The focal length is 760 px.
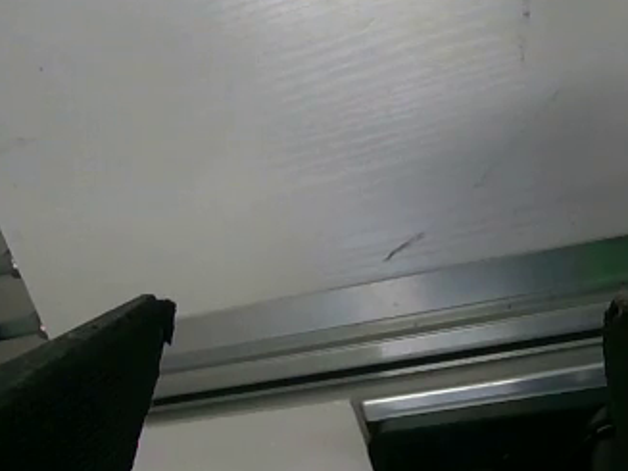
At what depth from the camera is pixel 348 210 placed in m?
0.27

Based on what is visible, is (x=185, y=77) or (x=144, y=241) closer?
(x=185, y=77)

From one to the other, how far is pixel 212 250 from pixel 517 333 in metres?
0.12

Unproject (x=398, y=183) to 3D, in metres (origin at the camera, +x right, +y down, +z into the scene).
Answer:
(0.030, -0.018, 0.263)

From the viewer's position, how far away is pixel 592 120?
9.35 inches

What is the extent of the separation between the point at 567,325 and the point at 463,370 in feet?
0.14

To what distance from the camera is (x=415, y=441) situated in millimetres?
289

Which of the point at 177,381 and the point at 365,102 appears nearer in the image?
the point at 365,102

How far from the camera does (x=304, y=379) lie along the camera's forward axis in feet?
0.99

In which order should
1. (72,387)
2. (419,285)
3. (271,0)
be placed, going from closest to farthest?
1. (72,387)
2. (271,0)
3. (419,285)

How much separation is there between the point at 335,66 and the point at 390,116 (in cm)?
2.5

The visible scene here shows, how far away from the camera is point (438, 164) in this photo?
0.26 m

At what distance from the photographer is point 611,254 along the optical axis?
0.25 metres

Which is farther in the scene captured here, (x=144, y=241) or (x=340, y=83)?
(x=144, y=241)

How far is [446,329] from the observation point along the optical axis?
27.9 centimetres

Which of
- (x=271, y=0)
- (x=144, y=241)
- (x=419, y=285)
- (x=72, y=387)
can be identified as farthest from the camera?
(x=144, y=241)

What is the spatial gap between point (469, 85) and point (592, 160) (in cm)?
4.8

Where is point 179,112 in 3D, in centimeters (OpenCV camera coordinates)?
(-4.7, -4.4, 27.5)

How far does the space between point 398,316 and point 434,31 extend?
0.10 m

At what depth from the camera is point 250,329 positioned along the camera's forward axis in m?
0.30

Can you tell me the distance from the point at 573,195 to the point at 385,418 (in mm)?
111

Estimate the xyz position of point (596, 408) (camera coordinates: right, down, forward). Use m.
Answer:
(0.101, 0.062, 0.259)

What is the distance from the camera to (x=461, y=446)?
11.22 inches
